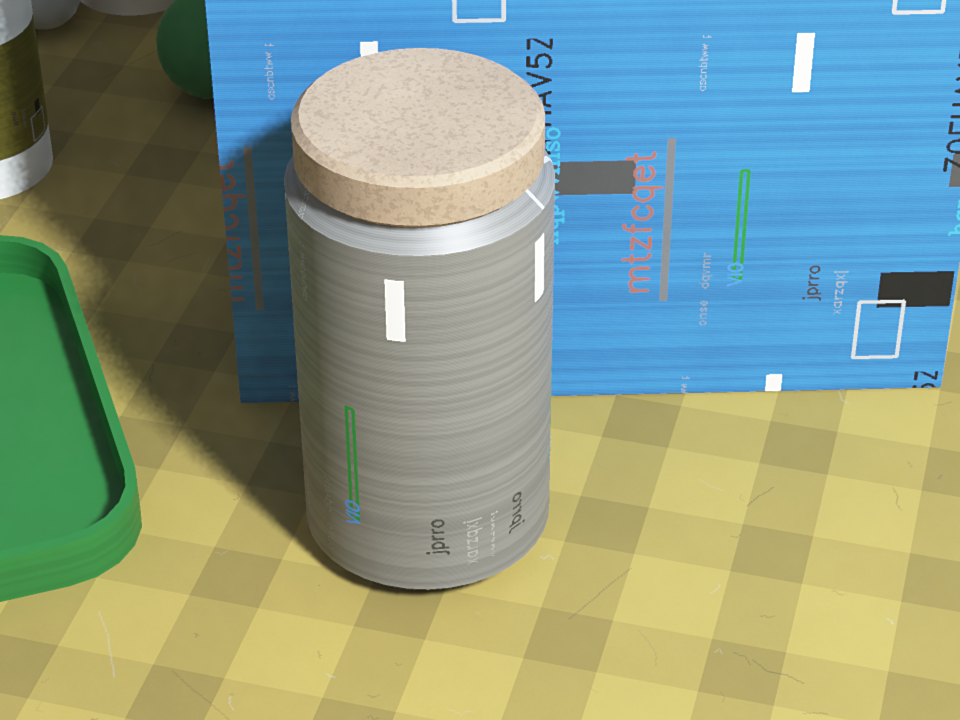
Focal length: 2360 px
[request] Distance of the jar at <422, 314> relative to pixel <491, 317> in inches? Return JSON.
[reply] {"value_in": 0.7}
[request] Distance of pixel <295, 197> relative to pixel <624, 239> in inches? Return JSON.
[reply] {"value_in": 5.0}
[request] Distance of pixel <520, 51> relative to pixel <827, 512> in inches? Return JSON.
[reply] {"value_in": 6.2}
[request] Distance of pixel <535, 320> relative to pixel <635, 8> in inches? Return JSON.
[reply] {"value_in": 3.6}
[request] Hey, which is nearer the camera, pixel <295, 197> or pixel <624, 239>? Return JSON.
[reply] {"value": "pixel <295, 197>"}
[request] Estimate the camera's range to the jar at <422, 314>. In inches, please. Return JSON.
[reply] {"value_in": 22.9}
[request] Compute the depth of pixel <491, 317> in camera coordinates. In inches, please. Return JSON.
[reply] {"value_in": 23.2}
